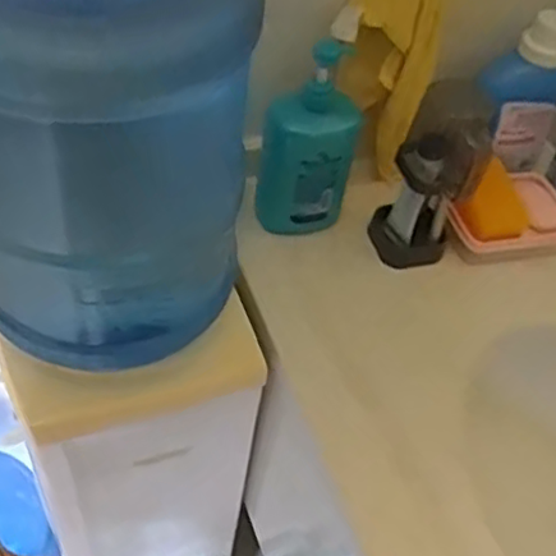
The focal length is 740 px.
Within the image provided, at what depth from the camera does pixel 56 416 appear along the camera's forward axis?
0.74 meters

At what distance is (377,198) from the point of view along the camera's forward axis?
0.94 metres

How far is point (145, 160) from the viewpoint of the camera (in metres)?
0.58

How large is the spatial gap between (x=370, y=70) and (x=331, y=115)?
0.08 meters

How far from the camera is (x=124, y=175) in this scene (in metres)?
0.58

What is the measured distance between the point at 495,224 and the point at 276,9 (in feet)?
1.12

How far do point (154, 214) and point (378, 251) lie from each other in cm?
36.9

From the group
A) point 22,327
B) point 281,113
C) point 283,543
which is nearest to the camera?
point 22,327

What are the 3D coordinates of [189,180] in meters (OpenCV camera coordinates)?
(-0.074, -0.082, 0.626)

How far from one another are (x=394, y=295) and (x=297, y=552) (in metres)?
0.55

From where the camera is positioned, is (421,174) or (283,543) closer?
(421,174)

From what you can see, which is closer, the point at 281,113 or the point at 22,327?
the point at 22,327

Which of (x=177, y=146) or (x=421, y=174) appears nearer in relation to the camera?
(x=177, y=146)

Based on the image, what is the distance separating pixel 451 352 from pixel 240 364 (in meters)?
0.28

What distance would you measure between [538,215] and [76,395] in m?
0.58

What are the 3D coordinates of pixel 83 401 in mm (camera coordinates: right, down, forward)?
(-198, 126, 747)

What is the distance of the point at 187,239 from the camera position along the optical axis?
0.66 meters

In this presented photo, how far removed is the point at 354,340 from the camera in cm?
90.1

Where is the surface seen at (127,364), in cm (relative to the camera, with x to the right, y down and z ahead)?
(-14.5, 8.3, 70.7)

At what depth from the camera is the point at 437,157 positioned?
79.0 cm

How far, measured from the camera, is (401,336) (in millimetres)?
904

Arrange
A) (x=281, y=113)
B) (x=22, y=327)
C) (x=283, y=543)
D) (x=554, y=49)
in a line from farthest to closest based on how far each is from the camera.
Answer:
(x=283, y=543), (x=554, y=49), (x=281, y=113), (x=22, y=327)

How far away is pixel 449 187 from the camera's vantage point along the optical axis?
0.82 m
